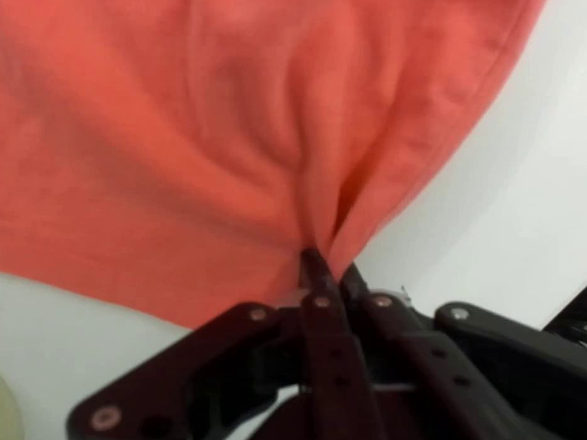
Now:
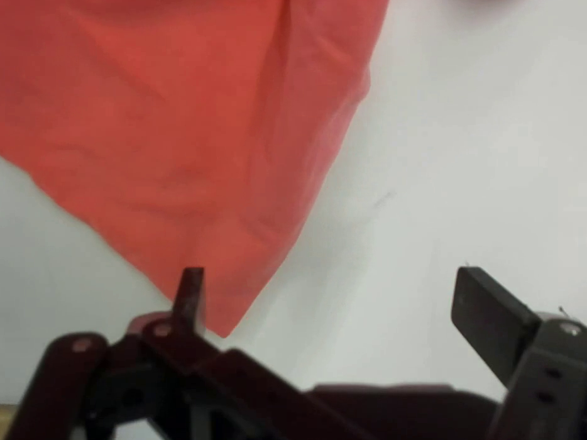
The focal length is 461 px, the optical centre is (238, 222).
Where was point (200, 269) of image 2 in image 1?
on the gripper
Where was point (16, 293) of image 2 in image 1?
out of view
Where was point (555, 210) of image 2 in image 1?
out of view
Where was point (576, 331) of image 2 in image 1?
on the gripper
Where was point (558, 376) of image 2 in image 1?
on the gripper
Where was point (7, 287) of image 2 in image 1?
out of view
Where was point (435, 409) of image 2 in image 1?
on the gripper
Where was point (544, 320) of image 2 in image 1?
on the gripper
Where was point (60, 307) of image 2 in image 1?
out of view
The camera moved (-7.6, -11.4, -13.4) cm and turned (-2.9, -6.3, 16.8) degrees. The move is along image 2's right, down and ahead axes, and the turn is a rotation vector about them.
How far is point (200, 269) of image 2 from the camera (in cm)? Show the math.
Match in image 1: it moves with the camera, so can't triangulate
Depth by eye ≈ 15.1 cm
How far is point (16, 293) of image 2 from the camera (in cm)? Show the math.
Match in image 1: out of view, so can't triangulate
Depth by eye ≈ 27.2 cm
